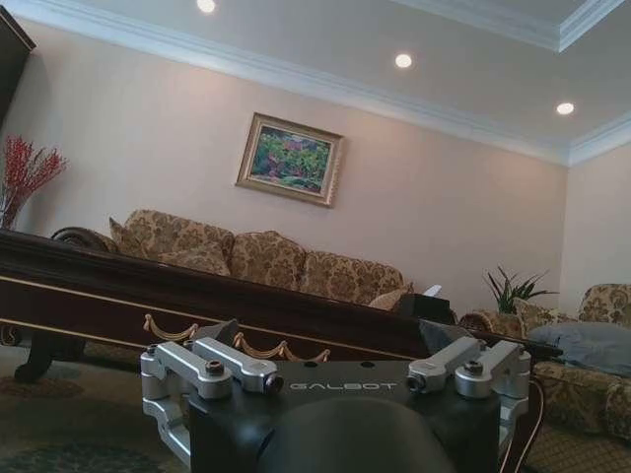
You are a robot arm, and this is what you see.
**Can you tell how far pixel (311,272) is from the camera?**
About 2.79 m

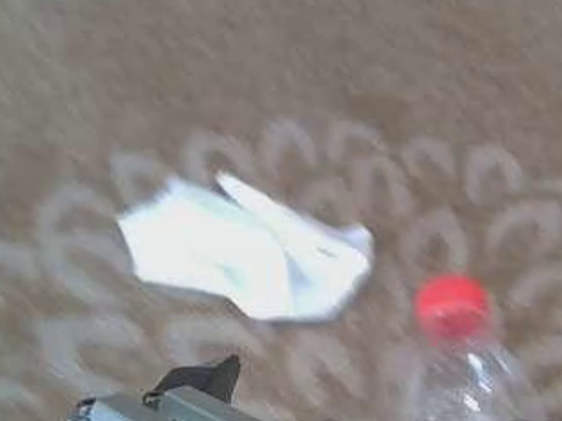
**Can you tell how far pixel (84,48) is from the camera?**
About 0.48 m

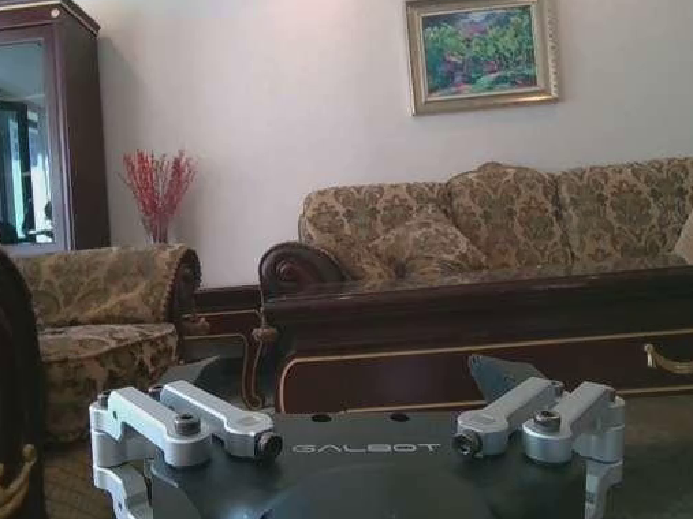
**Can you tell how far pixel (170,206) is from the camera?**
About 2.90 m

